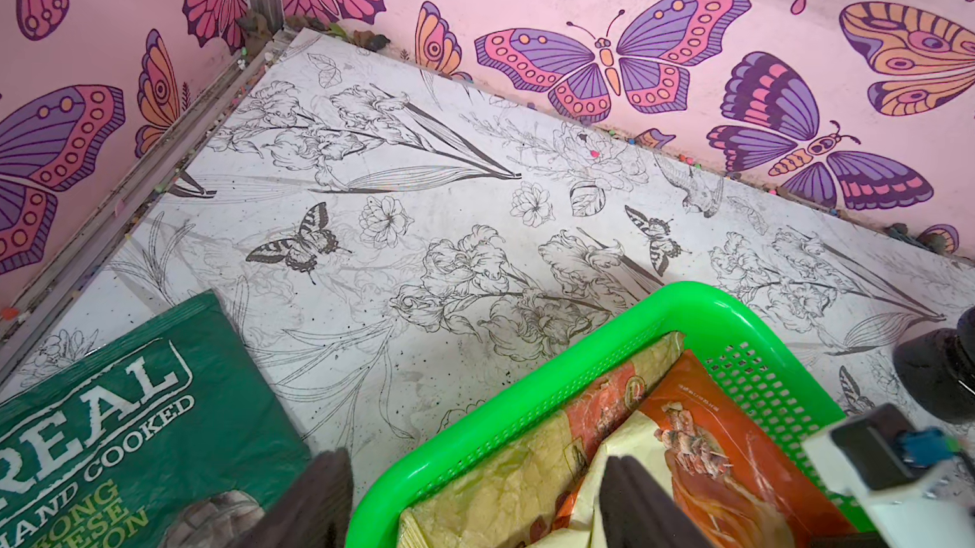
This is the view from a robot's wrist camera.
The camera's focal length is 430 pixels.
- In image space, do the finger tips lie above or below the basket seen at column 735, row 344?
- below
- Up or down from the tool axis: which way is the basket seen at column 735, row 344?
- down
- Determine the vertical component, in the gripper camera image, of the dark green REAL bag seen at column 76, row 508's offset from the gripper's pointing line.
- 17.3 cm down
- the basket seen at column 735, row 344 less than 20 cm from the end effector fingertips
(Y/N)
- N
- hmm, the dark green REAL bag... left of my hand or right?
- left
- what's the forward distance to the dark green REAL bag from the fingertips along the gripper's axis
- 10.2 cm
